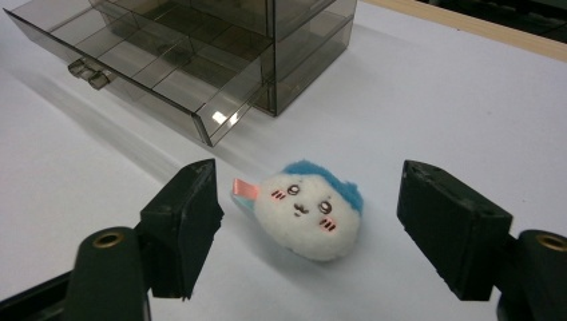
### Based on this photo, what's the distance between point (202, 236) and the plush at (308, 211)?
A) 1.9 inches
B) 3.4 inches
B) 3.4 inches

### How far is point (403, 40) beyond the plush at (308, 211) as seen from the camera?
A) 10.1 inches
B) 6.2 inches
B) 6.2 inches

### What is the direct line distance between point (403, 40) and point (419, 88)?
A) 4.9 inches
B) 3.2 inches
B) 3.2 inches

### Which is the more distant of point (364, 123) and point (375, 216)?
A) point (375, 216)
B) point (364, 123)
B) point (364, 123)

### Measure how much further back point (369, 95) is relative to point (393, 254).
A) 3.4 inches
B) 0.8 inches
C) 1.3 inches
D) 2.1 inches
A) 3.4 inches

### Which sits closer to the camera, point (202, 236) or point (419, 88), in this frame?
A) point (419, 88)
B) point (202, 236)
B) point (202, 236)

